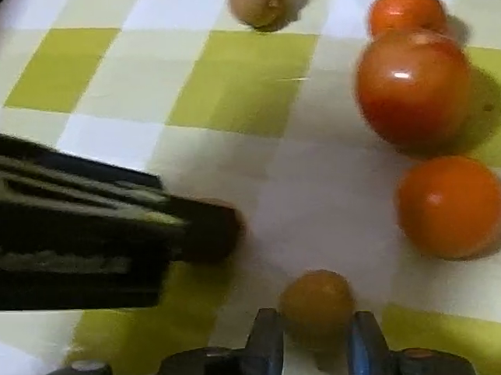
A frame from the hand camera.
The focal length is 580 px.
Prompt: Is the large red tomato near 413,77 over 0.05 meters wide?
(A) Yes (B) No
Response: B

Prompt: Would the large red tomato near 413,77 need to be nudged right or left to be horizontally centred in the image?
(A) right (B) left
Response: B

